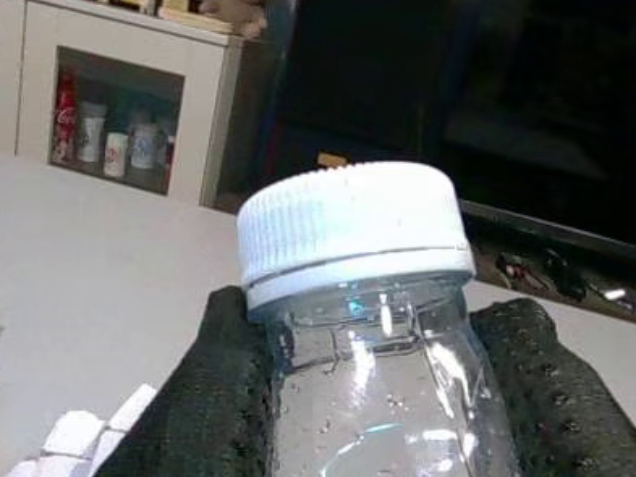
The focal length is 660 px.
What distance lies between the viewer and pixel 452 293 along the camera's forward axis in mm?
89

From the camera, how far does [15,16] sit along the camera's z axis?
3.537 feet

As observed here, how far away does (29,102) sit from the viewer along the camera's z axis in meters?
1.11

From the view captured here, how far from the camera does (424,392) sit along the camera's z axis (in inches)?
3.22

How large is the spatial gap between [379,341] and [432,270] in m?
0.01

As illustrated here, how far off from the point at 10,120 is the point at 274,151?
1.493 ft

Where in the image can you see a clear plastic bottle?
(374, 424)

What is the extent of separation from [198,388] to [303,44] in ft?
3.29

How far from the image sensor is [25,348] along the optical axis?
399mm

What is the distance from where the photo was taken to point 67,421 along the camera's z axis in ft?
0.99

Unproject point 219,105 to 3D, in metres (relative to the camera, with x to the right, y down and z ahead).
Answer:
(-0.158, -0.210, 1.060)

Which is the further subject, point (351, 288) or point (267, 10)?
point (267, 10)

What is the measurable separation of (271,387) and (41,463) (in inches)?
9.46

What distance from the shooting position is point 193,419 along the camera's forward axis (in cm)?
6.8

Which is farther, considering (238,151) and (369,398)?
(238,151)

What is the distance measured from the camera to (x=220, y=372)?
0.253 feet

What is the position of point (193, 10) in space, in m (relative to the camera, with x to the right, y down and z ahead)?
(-0.237, -0.432, 1.270)
